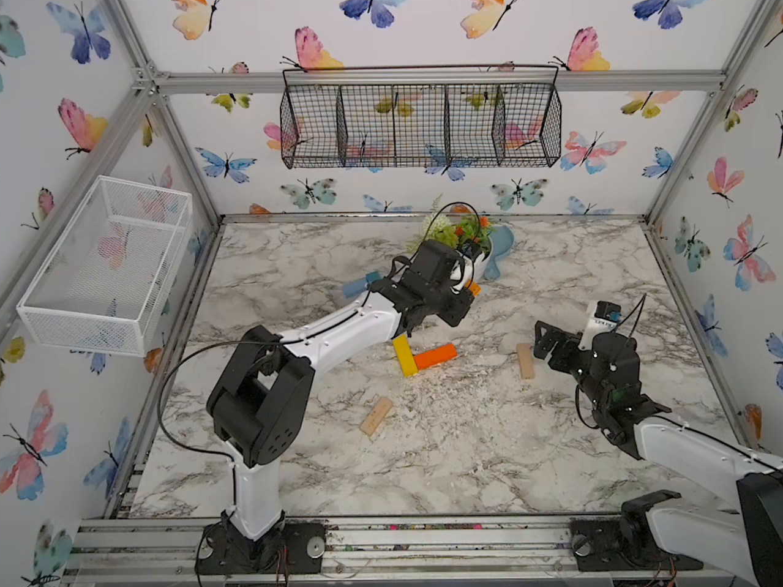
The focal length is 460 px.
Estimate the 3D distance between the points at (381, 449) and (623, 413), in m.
0.431
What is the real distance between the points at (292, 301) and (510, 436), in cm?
56.0
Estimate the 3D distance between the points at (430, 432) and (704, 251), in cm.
75.4
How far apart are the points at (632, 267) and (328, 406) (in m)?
0.794
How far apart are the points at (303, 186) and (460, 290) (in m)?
0.604
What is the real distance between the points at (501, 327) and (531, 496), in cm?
34.5
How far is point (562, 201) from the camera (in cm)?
123.9
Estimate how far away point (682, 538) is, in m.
0.590
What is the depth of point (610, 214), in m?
1.277
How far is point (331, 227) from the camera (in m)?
1.224
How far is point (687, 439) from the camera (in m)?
0.564
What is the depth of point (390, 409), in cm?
90.2
